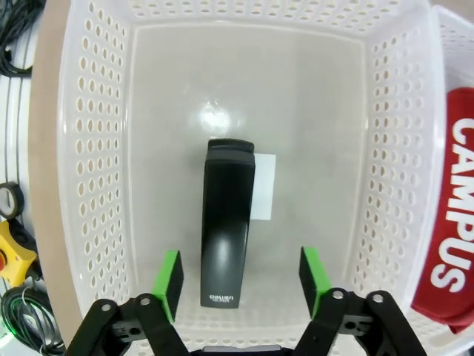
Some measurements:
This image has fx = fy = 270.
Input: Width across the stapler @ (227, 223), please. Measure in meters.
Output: approx. 0.027 m
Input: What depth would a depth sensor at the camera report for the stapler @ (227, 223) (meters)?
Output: approx. 0.154 m
